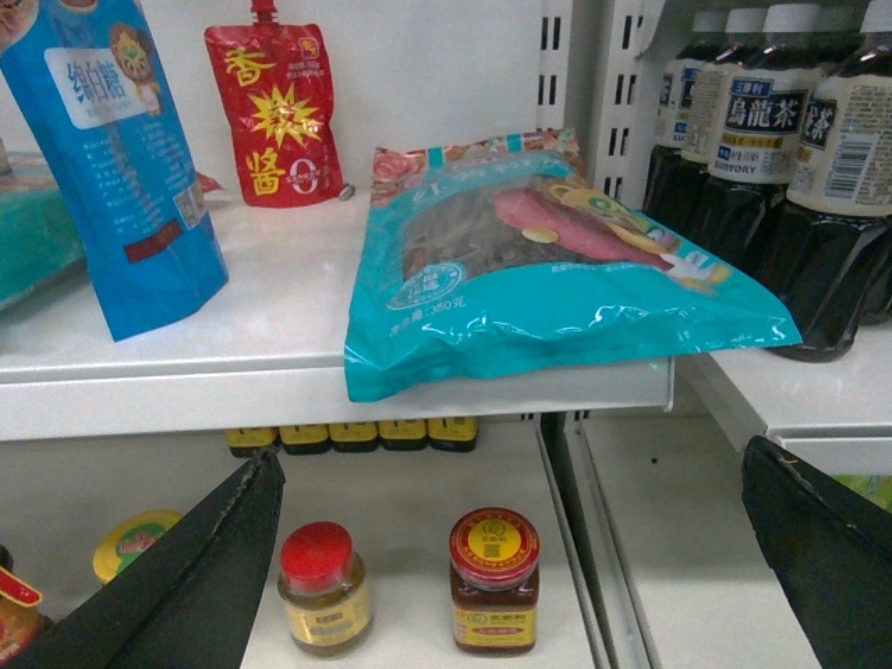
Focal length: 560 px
Straight-line range from the fingertips to the bottle at pixel [828, 247]: 33.6 cm.
In the gripper's forward direction, the gap from the tips to the teal snack bag at pixel [503, 268] measures 18.4 cm.
